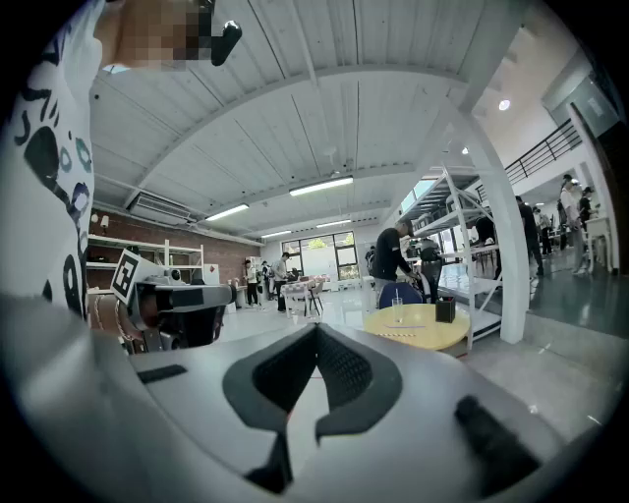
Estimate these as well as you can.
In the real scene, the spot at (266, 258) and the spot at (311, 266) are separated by 173 centimeters, point to point.
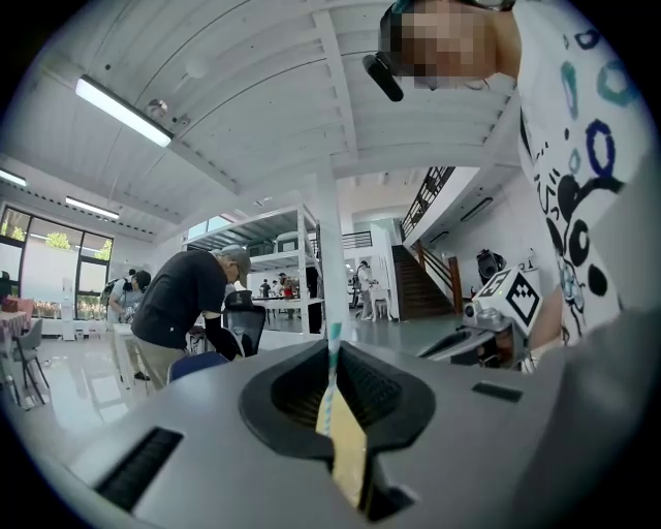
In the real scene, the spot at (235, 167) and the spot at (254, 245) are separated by 146 centimeters, point to point.
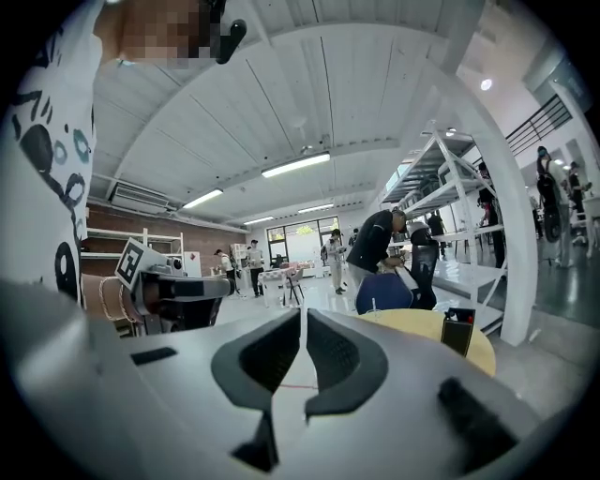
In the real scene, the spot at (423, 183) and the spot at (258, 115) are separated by 227 centimeters, point to point.
